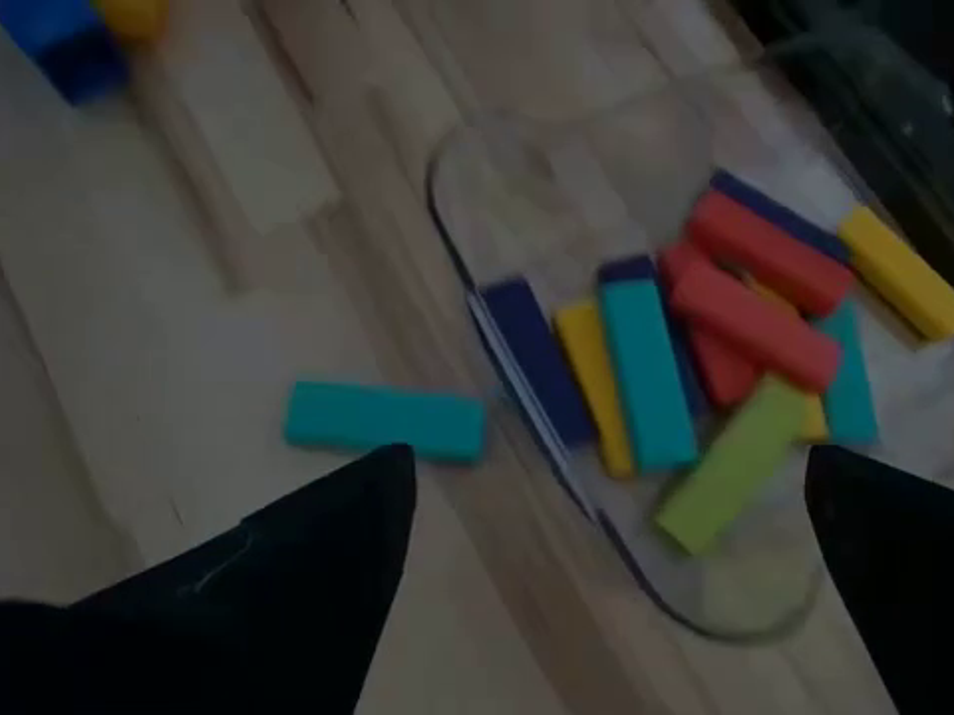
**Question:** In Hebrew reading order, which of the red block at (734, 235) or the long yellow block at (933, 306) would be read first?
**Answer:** the long yellow block

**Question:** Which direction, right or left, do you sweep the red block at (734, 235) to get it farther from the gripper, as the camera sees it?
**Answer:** right

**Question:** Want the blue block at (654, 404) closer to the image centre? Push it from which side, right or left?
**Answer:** right

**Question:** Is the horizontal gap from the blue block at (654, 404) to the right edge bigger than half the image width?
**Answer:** no

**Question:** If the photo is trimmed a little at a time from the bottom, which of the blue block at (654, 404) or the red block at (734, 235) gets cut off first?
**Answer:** the blue block

